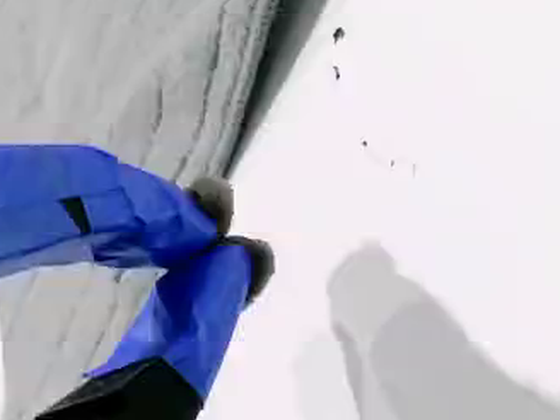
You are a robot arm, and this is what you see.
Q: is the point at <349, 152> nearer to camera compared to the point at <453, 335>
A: no
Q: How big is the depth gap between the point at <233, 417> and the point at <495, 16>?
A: 0.053 metres
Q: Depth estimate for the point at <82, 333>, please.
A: 0.270 metres
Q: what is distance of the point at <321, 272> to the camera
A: 0.162 metres
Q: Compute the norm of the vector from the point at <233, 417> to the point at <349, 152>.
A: 0.070 metres
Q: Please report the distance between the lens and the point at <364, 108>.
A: 0.157 metres
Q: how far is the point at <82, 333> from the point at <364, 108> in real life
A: 0.155 metres
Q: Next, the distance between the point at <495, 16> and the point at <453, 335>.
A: 0.055 metres
